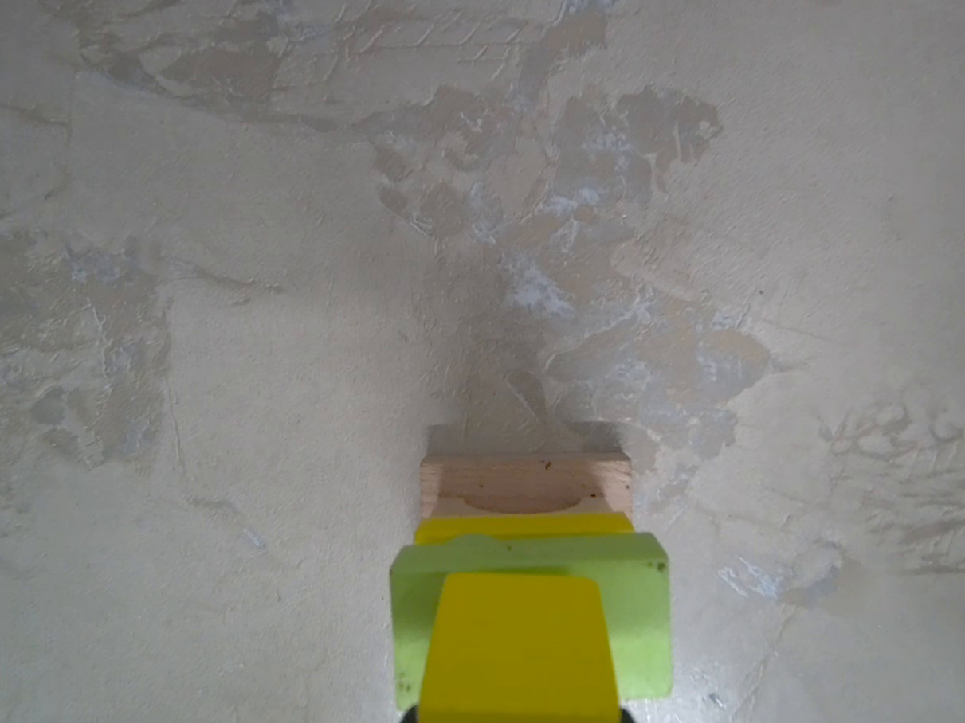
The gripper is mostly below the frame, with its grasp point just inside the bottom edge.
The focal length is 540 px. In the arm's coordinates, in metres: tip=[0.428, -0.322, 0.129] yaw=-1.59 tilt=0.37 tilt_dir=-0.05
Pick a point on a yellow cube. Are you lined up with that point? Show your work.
Yellow cube: at (517, 717)
Spot straight below the gripper: (513, 692)
Error right in the picture ~ 0.000 m
Error up in the picture ~ 0.008 m (measured in the arm's xy plane; from this camera angle, the point appears below the landing spot)
Picture right, in the arm's axes = (cos(yaw), sin(yaw)) = (cos(-1.59), sin(-1.59)) = (-0.019, -1.000)
Picture up, in the arm's axes = (-sin(yaw), cos(yaw)) = (1.000, -0.019)
Move = error right * picture right + error up * picture up = 0.000 * (-0.019, -1.000) + 0.008 * (1.000, -0.019) = (0.008, 0.000) m
New position = tip + move = (0.428, -0.322) + (0.008, 0.000) = (0.436, -0.322) m
Distance to move = sqrt(0.008**2 + 0.000**2) = 0.008 m
Lined up (within 0.02 m)? 0.008 < 0.02, so yes
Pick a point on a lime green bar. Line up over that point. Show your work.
Lime green bar: at (641, 609)
Spot straight below the gripper: (513, 692)
Error right in the picture ~ 0.027 m
Error up in the picture ~ 0.004 m
Picture right, in the arm's axes = (cos(yaw), sin(yaw)) = (cos(-1.59), sin(-1.59)) = (-0.019, -1.000)
Picture up, in the arm's axes = (-sin(yaw), cos(yaw)) = (1.000, -0.019)
Move = error right * picture right + error up * picture up = 0.027 * (-0.019, -1.000) + 0.004 * (1.000, -0.019) = (0.003, -0.027) m
New position = tip + move = (0.428, -0.322) + (0.003, -0.027) = (0.431, -0.349) m
Distance to move = sqrt(0.003**2 + (-0.027)**2) = 0.027 m
Already lined up (within 0.02 m)? 0.027 >= 0.02, so no
